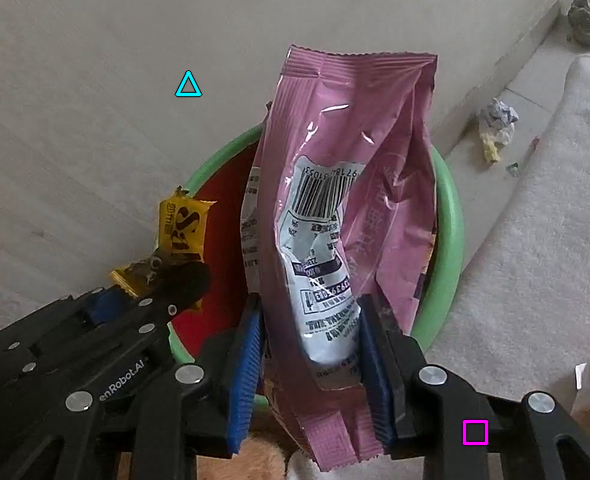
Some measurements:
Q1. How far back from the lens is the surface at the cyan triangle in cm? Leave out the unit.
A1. 35.4

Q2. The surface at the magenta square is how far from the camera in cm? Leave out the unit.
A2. 5.6

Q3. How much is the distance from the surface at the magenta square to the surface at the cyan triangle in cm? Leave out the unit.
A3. 38.8

